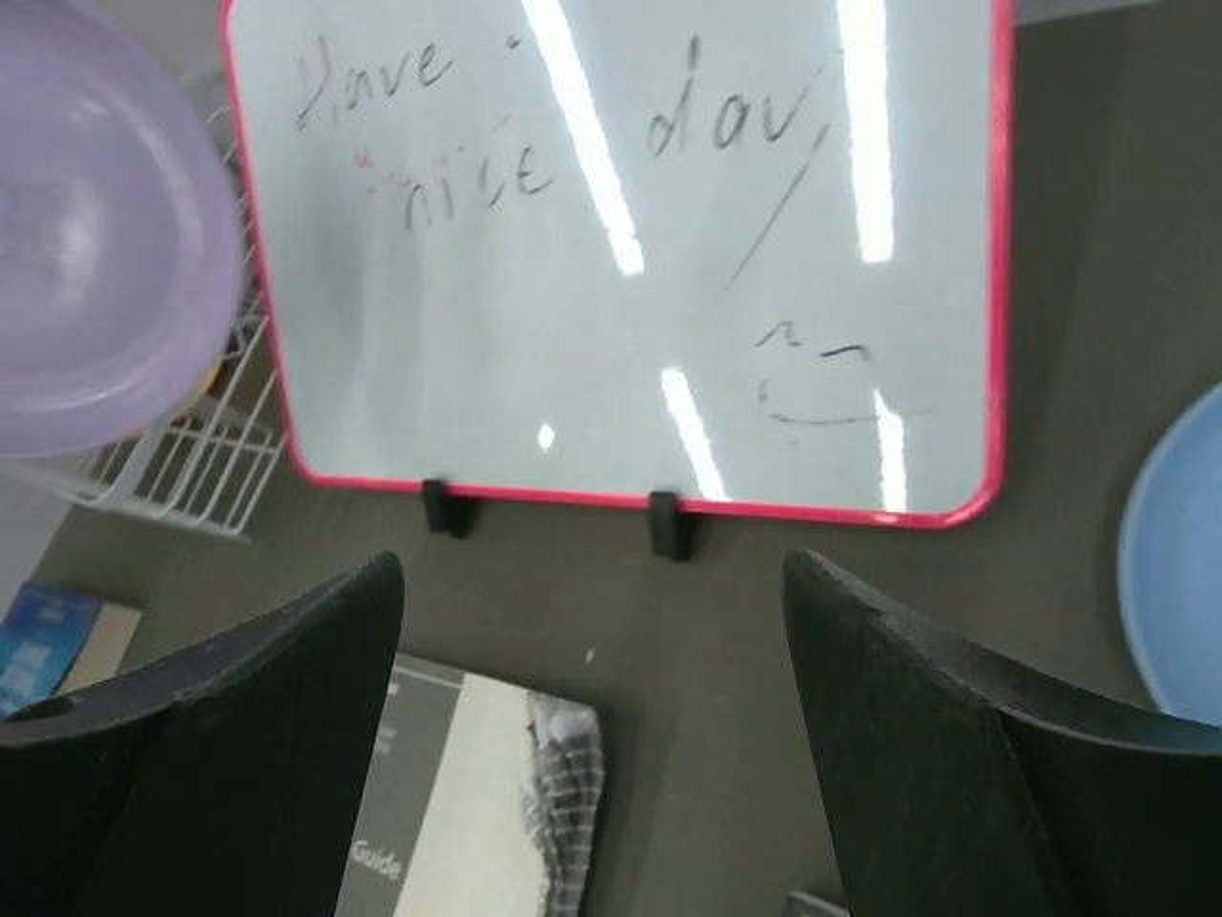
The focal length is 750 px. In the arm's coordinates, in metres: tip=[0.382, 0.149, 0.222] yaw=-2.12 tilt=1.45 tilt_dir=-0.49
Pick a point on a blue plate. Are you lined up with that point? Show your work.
Blue plate: at (1175, 554)
Where the gripper would land, going straight down: (821, 750)
Offset right in the picture ≈ 0.136 m
Offset up in the picture ≈ 0.047 m
Picture right, in the arm's axes = (cos(yaw), sin(yaw)) = (cos(-2.12), sin(-2.12)) = (-0.522, -0.853)
Picture up, in the arm's axes = (-sin(yaw), cos(yaw)) = (0.853, -0.522)
Move = offset right × picture right + offset up × picture up = 0.136 × (-0.522, -0.853) + 0.047 × (0.853, -0.522) = (-0.031, -0.141) m
Target = tip + move = (0.382, 0.149) + (-0.031, -0.141) = (0.351, 0.008) m
Length of the move = √((-0.031)² + (-0.141)²) = 0.144 m
Lined up (within 0.02 m)? 0.144 ≥ 0.02, so no
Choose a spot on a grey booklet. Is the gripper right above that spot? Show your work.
Grey booklet: at (480, 805)
Where the gripper would land, going straight down: (821, 750)
Offset right in the picture ≈ -0.160 m
Offset up in the picture ≈ -0.011 m
Picture right, in the arm's axes = (cos(yaw), sin(yaw)) = (cos(-2.12), sin(-2.12)) = (-0.522, -0.853)
Picture up, in the arm's axes = (-sin(yaw), cos(yaw)) = (0.853, -0.522)
Move = offset right × picture right + offset up × picture up = -0.160 × (-0.522, -0.853) + (-0.011) × (0.853, -0.522) = (0.074, 0.142) m
Target = tip + move = (0.382, 0.149) + (0.074, 0.142) = (0.456, 0.291) m
Length of the move = √(0.074² + 0.142²) = 0.160 m
Lined up (within 0.02 m)? 0.160 ≥ 0.02, so no
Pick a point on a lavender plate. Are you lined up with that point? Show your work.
Lavender plate: at (96, 230)
Where the gripper would land, going straight down: (821, 750)
Offset right in the picture ≈ -0.225 m
Offset up in the picture ≈ 0.190 m
Picture right, in the arm's axes = (cos(yaw), sin(yaw)) = (cos(-2.12), sin(-2.12)) = (-0.522, -0.853)
Picture up, in the arm's axes = (-sin(yaw), cos(yaw)) = (0.853, -0.522)
Move = offset right × picture right + offset up × picture up = -0.225 × (-0.522, -0.853) + 0.190 × (0.853, -0.522) = (0.280, 0.093) m
Target = tip + move = (0.382, 0.149) + (0.280, 0.093) = (0.662, 0.242) m
Length of the move = √(0.280² + 0.093²) = 0.295 m
Lined up (within 0.02 m)? 0.295 ≥ 0.02, so no
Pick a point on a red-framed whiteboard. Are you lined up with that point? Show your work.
Red-framed whiteboard: at (631, 251)
Where the gripper would land, going straight down: (821, 750)
Offset right in the picture ≈ -0.031 m
Offset up in the picture ≈ 0.198 m
Picture right, in the arm's axes = (cos(yaw), sin(yaw)) = (cos(-2.12), sin(-2.12)) = (-0.522, -0.853)
Picture up, in the arm's axes = (-sin(yaw), cos(yaw)) = (0.853, -0.522)
Move = offset right × picture right + offset up × picture up = -0.031 × (-0.522, -0.853) + 0.198 × (0.853, -0.522) = (0.185, -0.077) m
Target = tip + move = (0.382, 0.149) + (0.185, -0.077) = (0.567, 0.072) m
Length of the move = √(0.185² + (-0.077)²) = 0.200 m
Lined up (within 0.02 m)? 0.200 ≥ 0.02, so no
